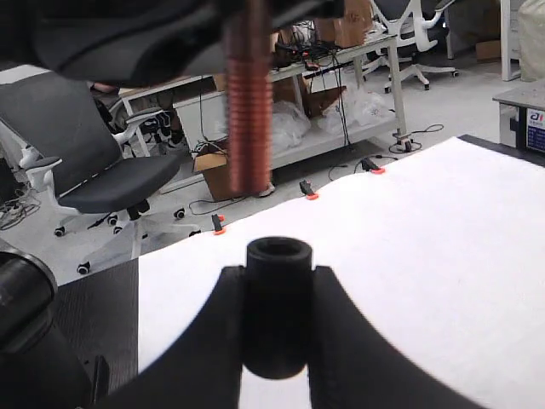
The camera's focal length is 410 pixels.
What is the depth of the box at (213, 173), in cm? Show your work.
True size ≈ 36.6 cm
Opposite edges: (206, 148), (221, 200)
Size in pixels = √((221 − 206)² + (200 − 148)²) = 54 px
Distance = focal length × true size / size in pixels = 410 × 36.6 / 54 = 277.9 cm
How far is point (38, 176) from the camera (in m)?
2.15
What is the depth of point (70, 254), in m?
2.52
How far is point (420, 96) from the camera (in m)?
3.75
